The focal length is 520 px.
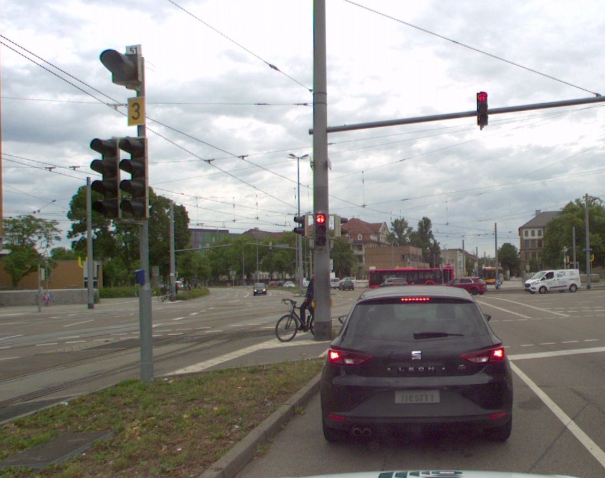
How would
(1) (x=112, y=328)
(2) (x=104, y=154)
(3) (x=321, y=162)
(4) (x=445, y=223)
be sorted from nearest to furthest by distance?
(2) (x=104, y=154) < (3) (x=321, y=162) < (1) (x=112, y=328) < (4) (x=445, y=223)

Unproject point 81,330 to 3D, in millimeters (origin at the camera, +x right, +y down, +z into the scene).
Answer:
(-7947, 3476, 21671)

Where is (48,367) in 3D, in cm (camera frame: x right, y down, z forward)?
(-484, 257, 1158)

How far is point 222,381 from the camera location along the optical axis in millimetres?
7687

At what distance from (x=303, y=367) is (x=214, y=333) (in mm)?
9379

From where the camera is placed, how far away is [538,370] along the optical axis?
7726 mm

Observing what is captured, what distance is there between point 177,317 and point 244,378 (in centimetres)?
1999

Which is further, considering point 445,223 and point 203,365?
point 445,223

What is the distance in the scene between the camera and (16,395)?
28.0 feet

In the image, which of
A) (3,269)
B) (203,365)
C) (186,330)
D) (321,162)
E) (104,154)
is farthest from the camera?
(3,269)

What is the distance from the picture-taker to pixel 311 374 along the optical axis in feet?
25.4

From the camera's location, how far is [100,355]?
13.0m

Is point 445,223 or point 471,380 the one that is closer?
point 471,380

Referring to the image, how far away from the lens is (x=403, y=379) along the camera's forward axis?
409 centimetres

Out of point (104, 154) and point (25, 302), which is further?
point (25, 302)

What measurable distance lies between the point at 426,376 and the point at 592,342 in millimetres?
8764

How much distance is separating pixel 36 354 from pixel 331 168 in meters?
8.18

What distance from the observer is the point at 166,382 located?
8.22 metres

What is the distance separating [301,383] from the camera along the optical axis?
7.16 meters

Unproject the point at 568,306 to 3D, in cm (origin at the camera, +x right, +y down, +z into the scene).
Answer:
(1374, 335, 2422)

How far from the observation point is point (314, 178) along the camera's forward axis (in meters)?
13.5

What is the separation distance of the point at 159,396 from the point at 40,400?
207 cm

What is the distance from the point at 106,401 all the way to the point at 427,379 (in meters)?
4.71
